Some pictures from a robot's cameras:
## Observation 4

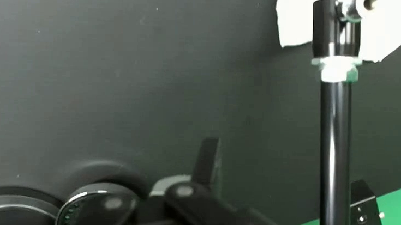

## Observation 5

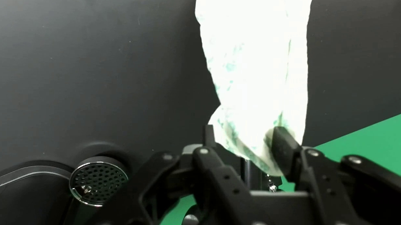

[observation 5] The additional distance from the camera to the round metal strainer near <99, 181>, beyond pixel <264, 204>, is 0.292 m.
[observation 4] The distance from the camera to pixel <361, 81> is 0.421 m.
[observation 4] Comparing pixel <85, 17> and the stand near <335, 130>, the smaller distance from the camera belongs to the stand near <335, 130>.
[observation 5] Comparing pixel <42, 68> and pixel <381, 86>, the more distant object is pixel <381, 86>.
